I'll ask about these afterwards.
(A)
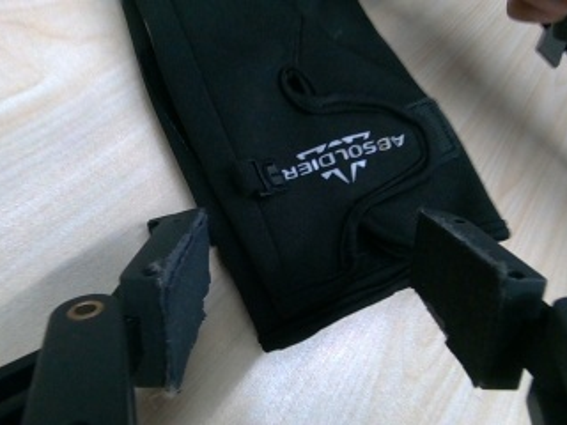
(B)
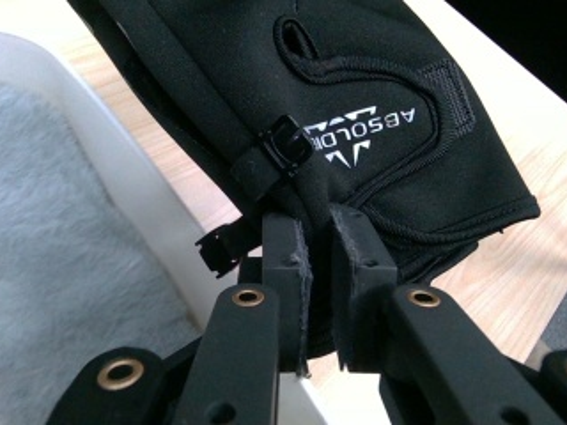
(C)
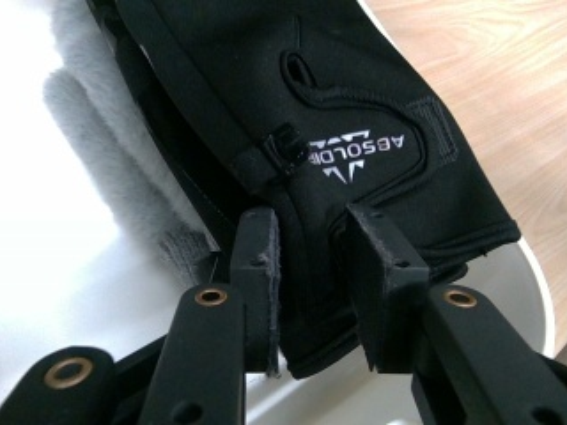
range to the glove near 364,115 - 13.2 centimeters
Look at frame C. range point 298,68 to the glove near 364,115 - 2.8 centimeters
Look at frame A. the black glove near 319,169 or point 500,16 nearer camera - the black glove near 319,169
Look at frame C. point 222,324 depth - 6.3 centimeters
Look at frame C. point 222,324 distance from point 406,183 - 8.8 centimeters
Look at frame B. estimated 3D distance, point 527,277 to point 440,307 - 32.2 centimeters
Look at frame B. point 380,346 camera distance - 7.6 centimeters
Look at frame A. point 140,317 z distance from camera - 6.7 centimeters
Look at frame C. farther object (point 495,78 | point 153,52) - point 495,78
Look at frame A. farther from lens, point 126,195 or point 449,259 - point 126,195
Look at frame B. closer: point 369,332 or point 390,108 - point 369,332
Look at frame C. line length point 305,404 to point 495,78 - 32.7 centimeters
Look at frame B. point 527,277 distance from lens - 33.1 centimeters
